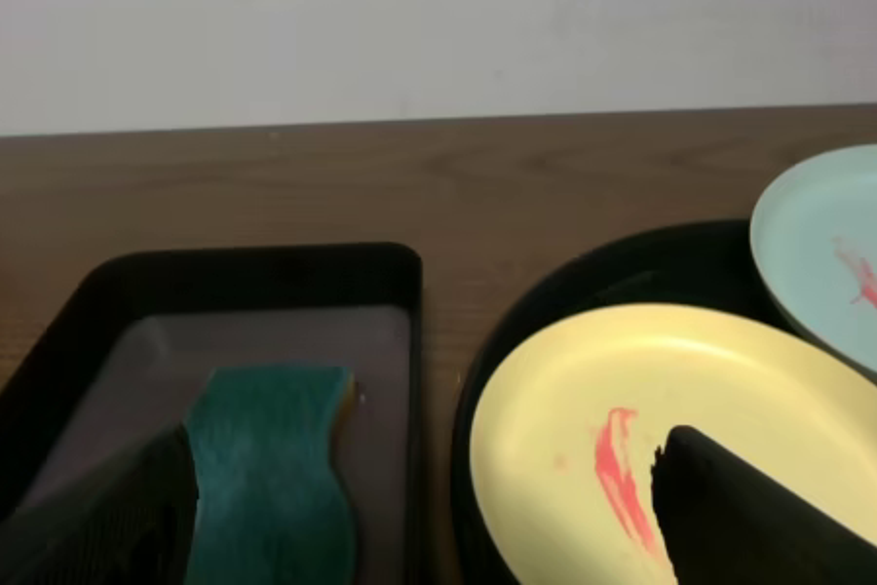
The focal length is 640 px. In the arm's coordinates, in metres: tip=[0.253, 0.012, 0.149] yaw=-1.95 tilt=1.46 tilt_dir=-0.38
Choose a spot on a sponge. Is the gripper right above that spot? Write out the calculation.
Sponge: at (275, 523)
Spot straight below the gripper: below the picture
Gap right in the picture: about -0.059 m
Gap up in the picture: about 0.075 m
Picture right, in the arm's axes = (cos(yaw), sin(yaw)) = (cos(-1.95), sin(-1.95)) = (-0.370, -0.929)
Picture up, in the arm's axes = (-sin(yaw), cos(yaw)) = (0.929, -0.370)
Move = gap right * picture right + gap up * picture up = -0.059 * (-0.370, -0.929) + 0.075 * (0.929, -0.370) = (0.092, 0.027) m
Goal = tip + move = (0.253, 0.012) + (0.092, 0.027) = (0.345, 0.039) m
Length of the move = sqrt(0.092^2 + 0.027^2) = 0.096 m
Lined up (within 0.02 m)? 0.096 >= 0.02, so no
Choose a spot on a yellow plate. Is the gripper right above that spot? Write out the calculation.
Yellow plate: at (640, 369)
Spot straight below the gripper: below the picture
Gap right in the picture: about 0.101 m
Gap up in the picture: about 0.165 m
Picture right, in the arm's axes = (cos(yaw), sin(yaw)) = (cos(-1.95), sin(-1.95)) = (-0.370, -0.929)
Picture up, in the arm's axes = (-sin(yaw), cos(yaw)) = (0.929, -0.370)
Move = gap right * picture right + gap up * picture up = 0.101 * (-0.370, -0.929) + 0.165 * (0.929, -0.370) = (0.116, -0.155) m
Goal = tip + move = (0.253, 0.012) + (0.116, -0.155) = (0.369, -0.143) m
Length of the move = sqrt(0.116^2 + (-0.155)^2) = 0.194 m
Lined up (within 0.02 m)? 0.194 >= 0.02, so no
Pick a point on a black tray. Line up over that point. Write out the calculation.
Black tray: at (151, 285)
Spot straight below the gripper: below the picture
Gap right in the picture: about -0.165 m
Gap up in the picture: about 0.233 m
Picture right, in the arm's axes = (cos(yaw), sin(yaw)) = (cos(-1.95), sin(-1.95)) = (-0.370, -0.929)
Picture up, in the arm's axes = (-sin(yaw), cos(yaw)) = (0.929, -0.370)
Move = gap right * picture right + gap up * picture up = -0.165 * (-0.370, -0.929) + 0.233 * (0.929, -0.370) = (0.278, 0.067) m
Goal = tip + move = (0.253, 0.012) + (0.278, 0.067) = (0.531, 0.079) m
Length of the move = sqrt(0.278^2 + 0.067^2) = 0.286 m
Lined up before the move (within 0.02 m)? 0.286 >= 0.02, so no
